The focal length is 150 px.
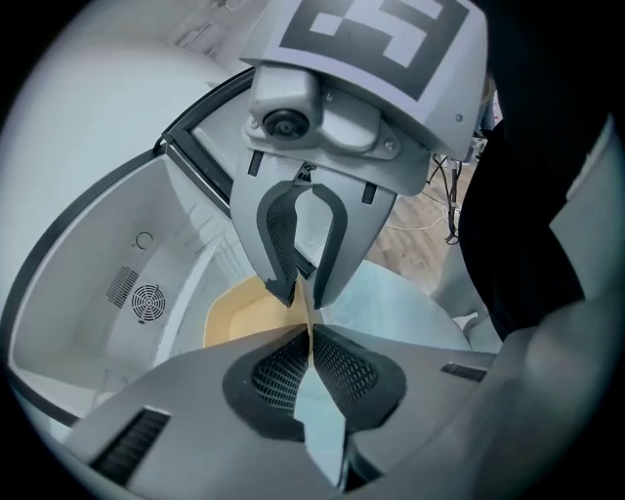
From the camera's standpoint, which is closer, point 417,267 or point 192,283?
point 192,283

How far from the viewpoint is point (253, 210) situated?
0.339 feet

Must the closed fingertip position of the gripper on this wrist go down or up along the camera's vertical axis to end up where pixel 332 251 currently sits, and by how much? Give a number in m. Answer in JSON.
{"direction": "up", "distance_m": 0.052}

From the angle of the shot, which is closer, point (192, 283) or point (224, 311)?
point (224, 311)

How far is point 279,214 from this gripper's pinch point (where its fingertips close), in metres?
0.088

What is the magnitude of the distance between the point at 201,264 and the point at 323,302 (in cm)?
26.6

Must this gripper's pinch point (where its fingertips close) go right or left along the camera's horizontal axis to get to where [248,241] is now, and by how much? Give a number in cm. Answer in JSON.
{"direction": "left", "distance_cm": 5.9}

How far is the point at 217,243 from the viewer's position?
287mm

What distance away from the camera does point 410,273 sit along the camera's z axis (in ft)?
3.168

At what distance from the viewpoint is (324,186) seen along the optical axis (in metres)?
0.093

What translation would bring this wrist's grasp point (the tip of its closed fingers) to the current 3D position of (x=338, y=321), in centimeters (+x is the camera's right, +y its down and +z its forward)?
(5.1, 11.3, 20.6)

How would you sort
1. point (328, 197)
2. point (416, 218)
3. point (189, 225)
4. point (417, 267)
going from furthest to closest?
1. point (416, 218)
2. point (417, 267)
3. point (189, 225)
4. point (328, 197)

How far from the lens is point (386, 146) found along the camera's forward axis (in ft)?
0.221

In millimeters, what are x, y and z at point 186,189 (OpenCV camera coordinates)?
(-240, -113, 218)

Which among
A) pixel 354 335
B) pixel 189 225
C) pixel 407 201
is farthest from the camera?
pixel 407 201

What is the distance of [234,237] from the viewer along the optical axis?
307 millimetres

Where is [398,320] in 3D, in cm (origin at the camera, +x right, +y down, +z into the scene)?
(17.8, 14.7, 26.1)

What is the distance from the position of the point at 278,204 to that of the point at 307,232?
0.245 m

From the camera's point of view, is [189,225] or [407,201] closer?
[189,225]

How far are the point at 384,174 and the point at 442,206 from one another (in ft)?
5.315

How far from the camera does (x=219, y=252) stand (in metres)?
0.343

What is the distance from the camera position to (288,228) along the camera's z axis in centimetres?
12.4

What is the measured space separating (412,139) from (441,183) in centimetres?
193.8

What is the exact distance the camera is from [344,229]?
0.099m

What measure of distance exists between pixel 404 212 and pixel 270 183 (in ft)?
5.075

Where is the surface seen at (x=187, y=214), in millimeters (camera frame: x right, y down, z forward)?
(-266, -75, 256)

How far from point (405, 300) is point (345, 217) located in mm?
287
